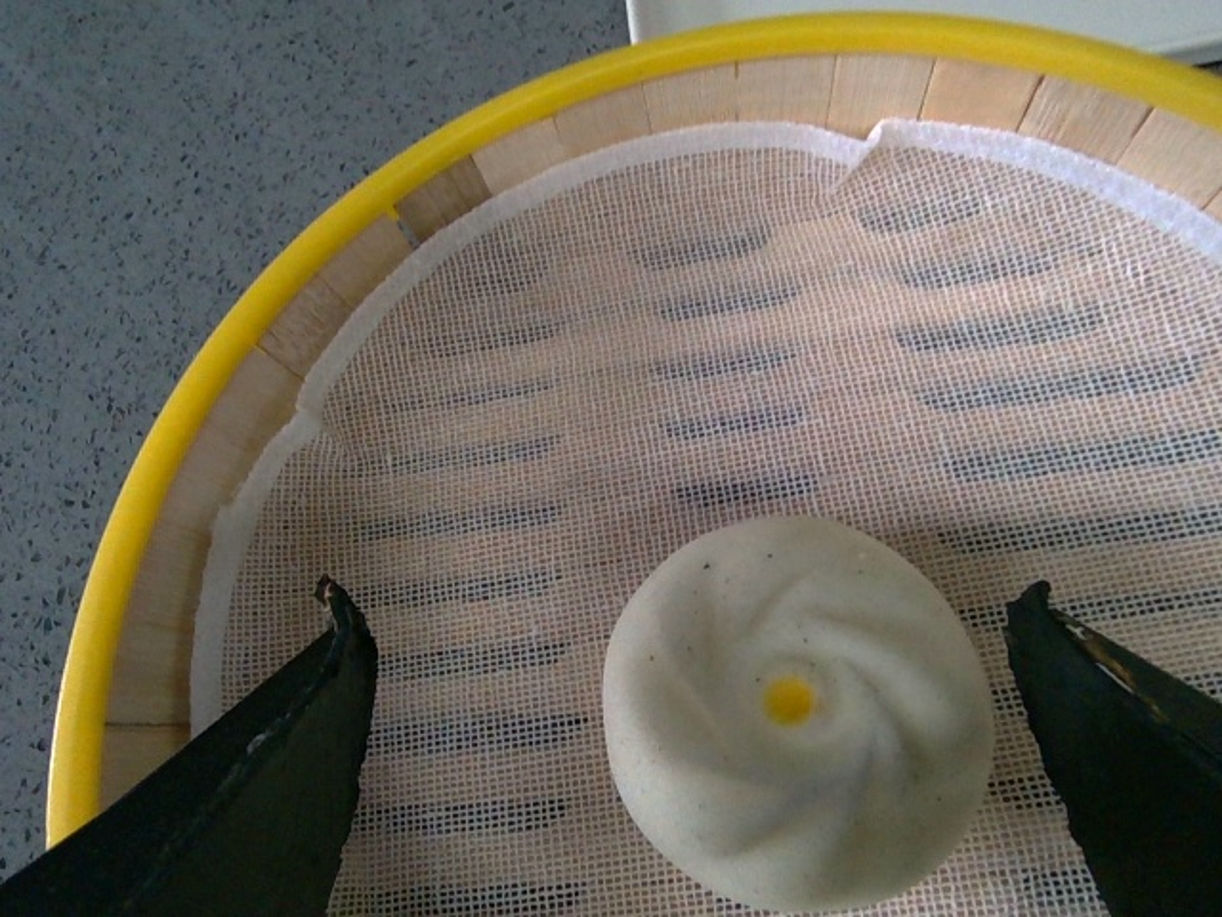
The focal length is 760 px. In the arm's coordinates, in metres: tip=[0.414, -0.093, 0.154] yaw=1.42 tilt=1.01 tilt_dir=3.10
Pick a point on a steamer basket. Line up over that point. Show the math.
Steamer basket: at (1138, 113)
Spot straight below the gripper: (690, 623)
Offset right in the image ≈ 0.079 m
Offset up in the image ≈ 0.083 m
Image right, in the arm's axes = (cos(yaw), sin(yaw)) = (cos(1.42), sin(1.42)) = (0.150, 0.989)
Image up, in the arm's axes = (-sin(yaw), cos(yaw)) = (-0.989, 0.150)
Move = offset right × image right + offset up × image up = 0.079 × (0.150, 0.989) + 0.083 × (-0.989, 0.150) = (-0.070, 0.091) m
New position = tip + move = (0.414, -0.093) + (-0.070, 0.091) = (0.344, -0.002) m
Distance to move = √((-0.070)² + 0.091²) = 0.115 m
Lined up before moving (within 0.02 m)? 0.115 ≥ 0.02, so no
